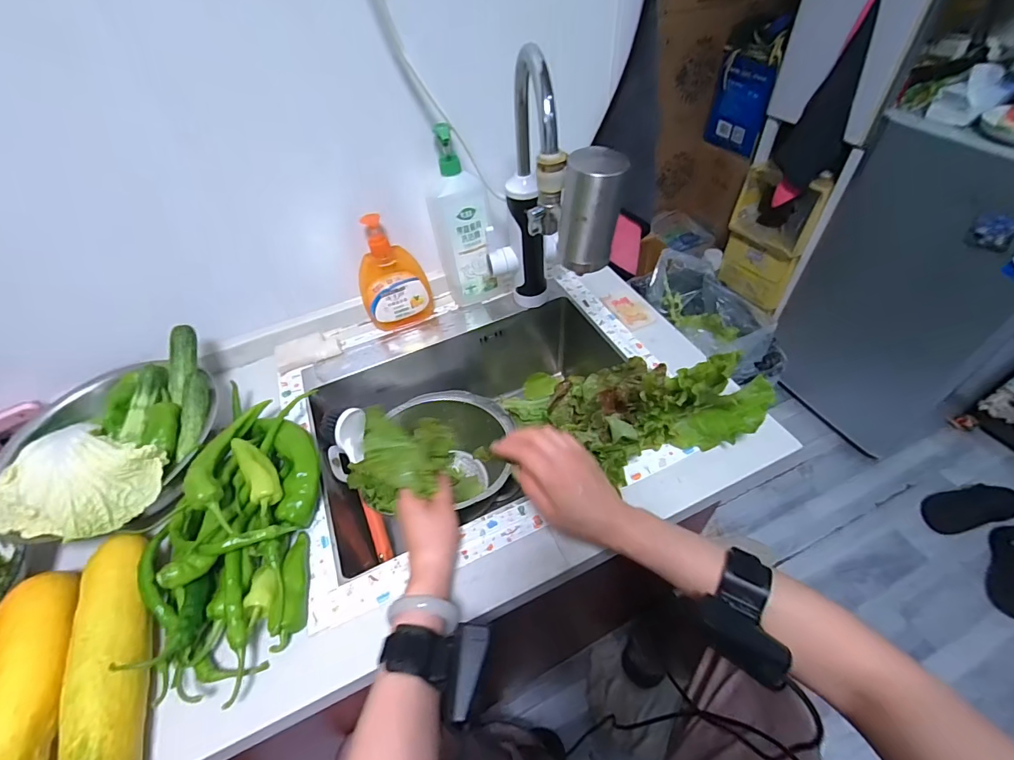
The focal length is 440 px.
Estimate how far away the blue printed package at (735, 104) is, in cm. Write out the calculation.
Opposite edges: (753, 56), (729, 151)
True size: about 27.8 cm
Size in the image = sqrt((753 - 729)^2 + (151 - 56)^2) = 98 px
Distance from the camera = focal length * true size / size in the image = 440 * 27.8 / 98 = 124.8 cm
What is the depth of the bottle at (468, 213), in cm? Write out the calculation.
Opposite edges: (441, 121), (477, 303)
True size: about 28.5 cm
Size in the image = sqrt((477 - 441)^2 + (303 - 121)^2) = 186 px
Distance from the camera = focal length * true size / size in the image = 440 * 28.5 / 186 = 67.4 cm
